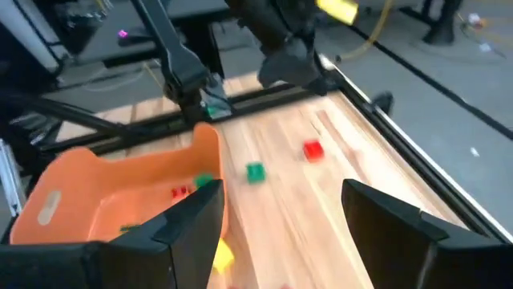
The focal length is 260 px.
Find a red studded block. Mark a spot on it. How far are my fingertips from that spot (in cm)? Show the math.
Where the fingertips would meet: at (286, 189), depth ≈ 10.9 cm
Red studded block: at (313, 148), depth ≈ 50.9 cm
Ahead = object depth - fingertip depth = 50.9 - 10.9 = 40.0 cm
Right of the fingertips ≈ 9.0 cm
Down from the fingertips ≈ -1.2 cm
Straight-line distance = sqrt(ahead^2 + right^2 + down^2) = sqrt(40.0^2 + 9.0^2 + (-1.2)^2) = 41.0 cm
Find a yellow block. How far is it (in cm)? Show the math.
Position in the image: (223, 259)
Edges: (220, 273), (227, 246)
Apparent size = sqrt((227 - 220)^2 + (273 - 246)^2) = 28 px
Physical size ≈ 4.2 cm
Distance from the camera = focal length * physical size / apparent size = 260 * 4.2 / 28 = 39.0 cm
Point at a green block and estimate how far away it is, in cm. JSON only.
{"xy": [255, 168], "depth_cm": 48.3}
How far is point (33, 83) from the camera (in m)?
2.424
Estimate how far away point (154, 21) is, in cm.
46.6
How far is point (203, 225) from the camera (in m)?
0.080
